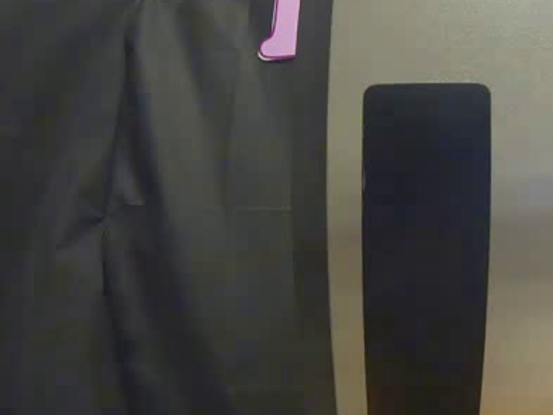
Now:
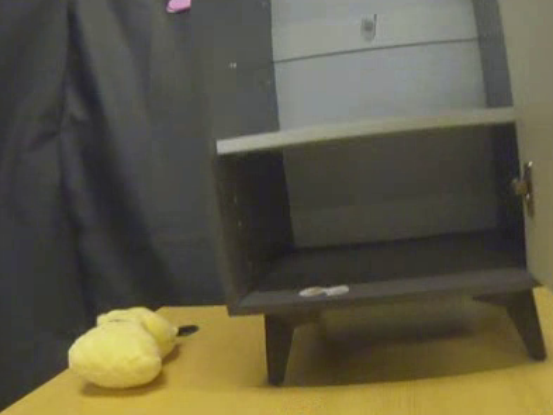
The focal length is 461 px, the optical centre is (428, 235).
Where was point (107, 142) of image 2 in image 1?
[171, 227]
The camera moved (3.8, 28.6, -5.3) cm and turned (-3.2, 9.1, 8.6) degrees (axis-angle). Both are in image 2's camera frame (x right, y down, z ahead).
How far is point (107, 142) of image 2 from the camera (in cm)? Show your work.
Match in image 1: (171, 227)
Lens distortion: too large to triangulate
Depth ≈ 89.8 cm
